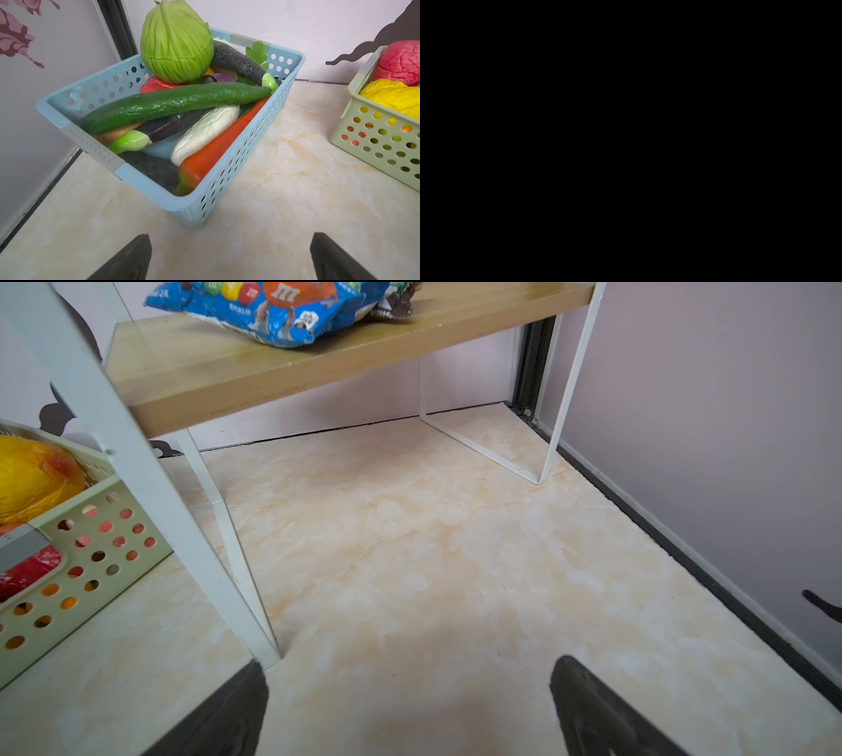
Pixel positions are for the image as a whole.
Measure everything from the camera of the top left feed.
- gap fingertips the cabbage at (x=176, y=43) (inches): 8.5
